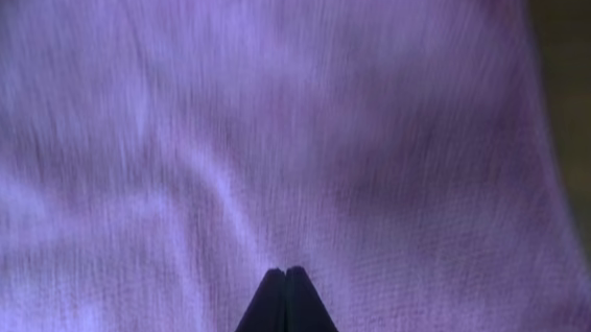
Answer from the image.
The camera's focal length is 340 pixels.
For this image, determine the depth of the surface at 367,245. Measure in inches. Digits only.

6

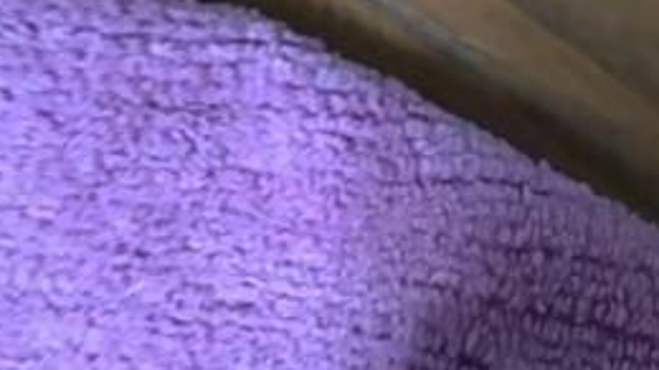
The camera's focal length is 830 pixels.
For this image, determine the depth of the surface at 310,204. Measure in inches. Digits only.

4

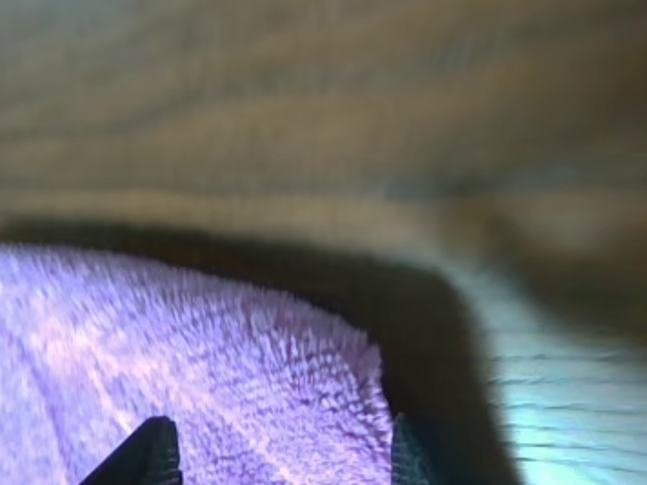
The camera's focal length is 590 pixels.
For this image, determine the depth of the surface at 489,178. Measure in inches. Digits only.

5

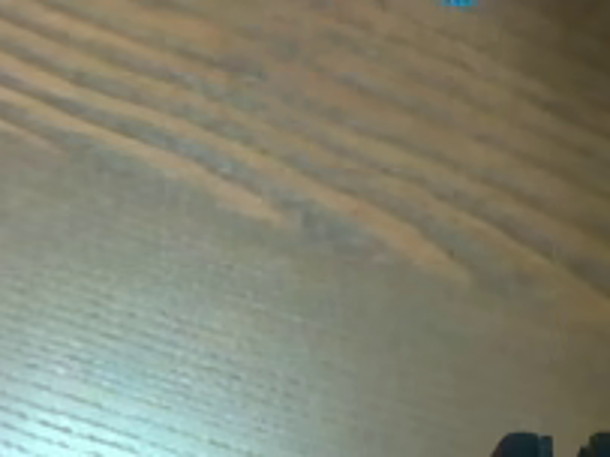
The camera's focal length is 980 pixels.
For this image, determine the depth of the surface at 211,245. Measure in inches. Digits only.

13

